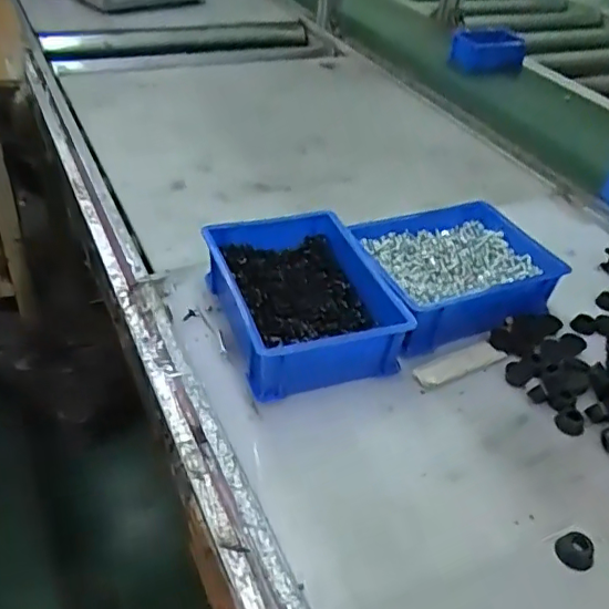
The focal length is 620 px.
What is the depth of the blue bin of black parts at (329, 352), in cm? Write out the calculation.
Endpoints: (240, 352), (412, 314)
True size ≈ 17.1 cm
Size in pixels = sqrt((412 - 240)^2 + (352 - 314)^2) = 176 px
Depth = focal length * true size / size in pixels = 620 * 17.1 / 176 = 60.2 cm
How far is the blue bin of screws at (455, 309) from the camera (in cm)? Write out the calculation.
Endpoints: (350, 227), (570, 270)
True size ≈ 23.8 cm
Size in pixels = sqrt((570 - 350)^2 + (270 - 227)^2) = 224 px
Depth = focal length * true size / size in pixels = 620 * 23.8 / 224 = 65.9 cm
